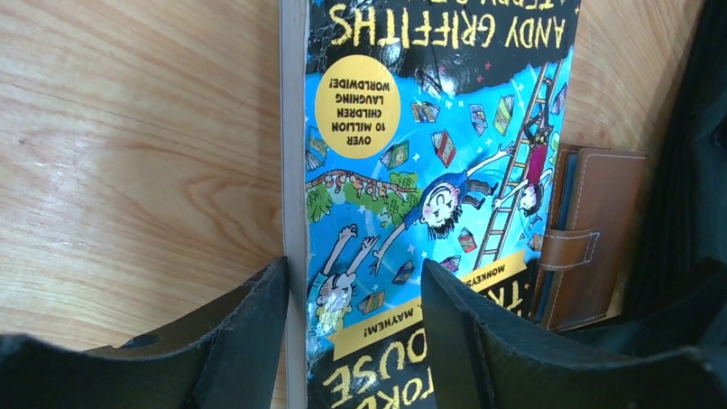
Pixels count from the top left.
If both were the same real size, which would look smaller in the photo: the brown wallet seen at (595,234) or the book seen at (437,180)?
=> the brown wallet
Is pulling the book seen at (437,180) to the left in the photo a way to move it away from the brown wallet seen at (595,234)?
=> yes
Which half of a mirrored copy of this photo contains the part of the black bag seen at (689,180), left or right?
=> left
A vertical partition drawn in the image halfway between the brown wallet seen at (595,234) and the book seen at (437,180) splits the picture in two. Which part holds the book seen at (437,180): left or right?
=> left
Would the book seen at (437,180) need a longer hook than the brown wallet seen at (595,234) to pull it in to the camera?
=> no
